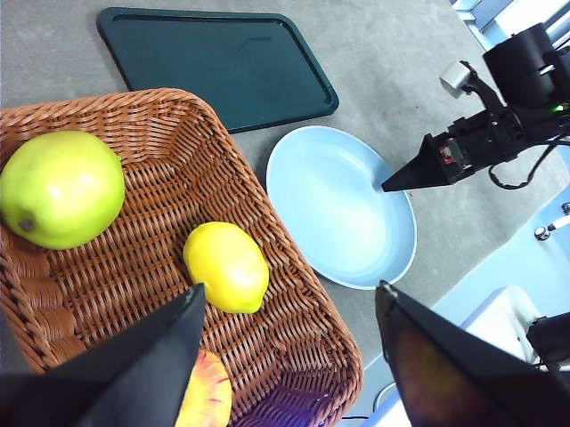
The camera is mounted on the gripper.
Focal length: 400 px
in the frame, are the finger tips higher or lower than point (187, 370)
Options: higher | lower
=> higher
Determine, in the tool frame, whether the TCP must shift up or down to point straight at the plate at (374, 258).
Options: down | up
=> down
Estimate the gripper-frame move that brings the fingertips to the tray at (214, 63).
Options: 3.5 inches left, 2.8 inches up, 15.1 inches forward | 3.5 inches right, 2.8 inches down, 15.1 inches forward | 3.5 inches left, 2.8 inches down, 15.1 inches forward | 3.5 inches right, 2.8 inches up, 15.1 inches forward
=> 3.5 inches left, 2.8 inches up, 15.1 inches forward
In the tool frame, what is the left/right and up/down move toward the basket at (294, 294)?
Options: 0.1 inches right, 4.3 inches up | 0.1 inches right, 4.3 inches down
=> 0.1 inches right, 4.3 inches down
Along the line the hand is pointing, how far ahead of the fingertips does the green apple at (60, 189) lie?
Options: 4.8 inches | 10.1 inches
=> 4.8 inches
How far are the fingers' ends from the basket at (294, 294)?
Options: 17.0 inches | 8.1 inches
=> 8.1 inches
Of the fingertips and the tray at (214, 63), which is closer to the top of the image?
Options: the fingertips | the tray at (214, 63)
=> the tray at (214, 63)
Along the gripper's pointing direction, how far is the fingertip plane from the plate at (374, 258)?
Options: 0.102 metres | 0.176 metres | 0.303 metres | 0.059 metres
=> 0.303 metres
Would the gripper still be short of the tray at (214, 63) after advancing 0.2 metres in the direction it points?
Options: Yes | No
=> Yes
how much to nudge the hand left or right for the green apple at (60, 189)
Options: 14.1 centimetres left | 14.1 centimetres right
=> 14.1 centimetres left
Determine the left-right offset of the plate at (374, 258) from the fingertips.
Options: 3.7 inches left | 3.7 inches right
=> 3.7 inches right
